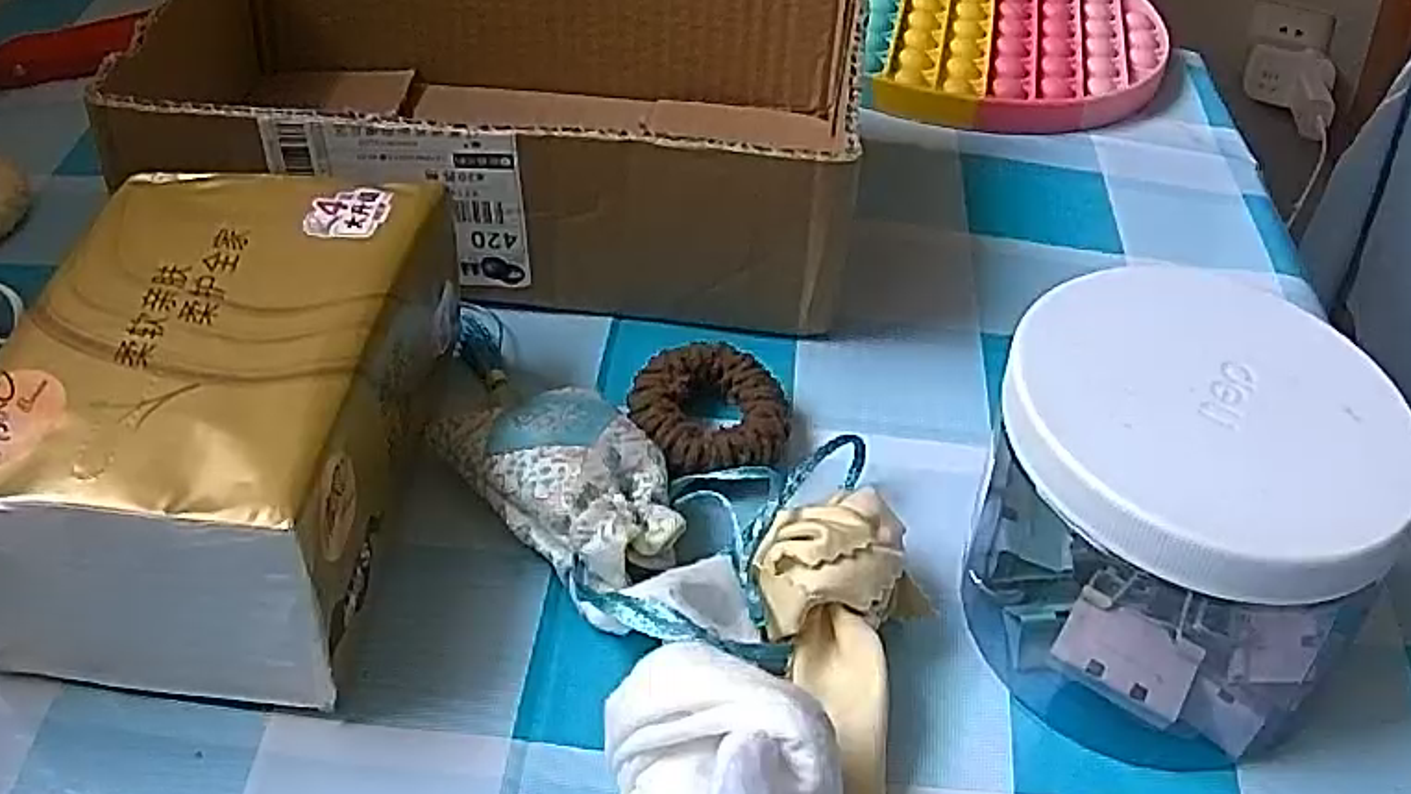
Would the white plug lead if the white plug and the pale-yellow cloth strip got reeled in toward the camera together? no
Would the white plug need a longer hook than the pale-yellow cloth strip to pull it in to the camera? yes
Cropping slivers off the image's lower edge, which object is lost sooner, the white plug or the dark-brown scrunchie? the dark-brown scrunchie
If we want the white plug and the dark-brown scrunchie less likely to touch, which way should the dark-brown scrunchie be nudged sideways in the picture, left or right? left
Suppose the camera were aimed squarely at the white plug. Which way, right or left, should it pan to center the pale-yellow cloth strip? left
